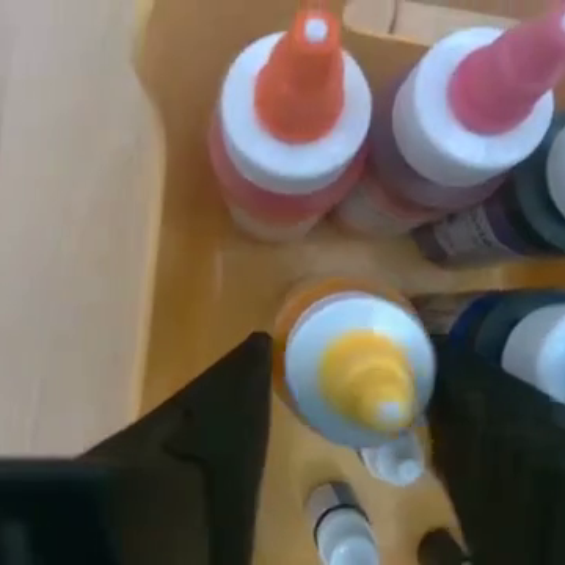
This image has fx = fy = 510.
In a straight line, how far is the yellow tray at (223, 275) from the fingertips (mm)? Digits only.
82
